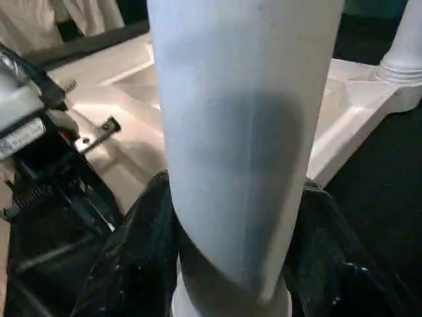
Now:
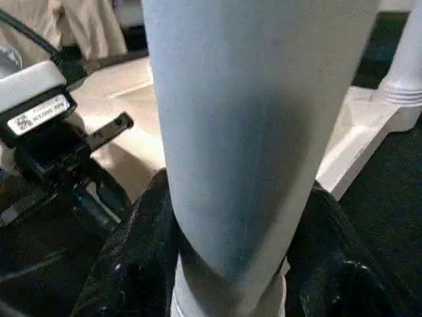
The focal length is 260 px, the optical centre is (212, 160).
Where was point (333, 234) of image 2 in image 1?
on the gripper
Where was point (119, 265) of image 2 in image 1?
on the gripper
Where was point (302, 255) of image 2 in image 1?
on the gripper
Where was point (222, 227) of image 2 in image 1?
moved
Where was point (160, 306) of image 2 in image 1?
on the gripper
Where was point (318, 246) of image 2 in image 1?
on the gripper
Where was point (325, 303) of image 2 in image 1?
on the gripper
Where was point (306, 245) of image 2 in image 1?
on the gripper
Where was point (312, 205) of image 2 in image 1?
on the gripper
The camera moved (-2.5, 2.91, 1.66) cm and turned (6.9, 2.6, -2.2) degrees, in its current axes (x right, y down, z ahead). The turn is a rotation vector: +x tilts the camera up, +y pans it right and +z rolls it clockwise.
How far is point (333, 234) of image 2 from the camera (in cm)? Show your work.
Same point in image 1: it moves with the camera, so can't triangulate
Depth by eye ≈ 6.7 cm
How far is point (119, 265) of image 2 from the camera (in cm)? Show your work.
Same point in image 1: it moves with the camera, so can't triangulate
Depth by eye ≈ 5.8 cm
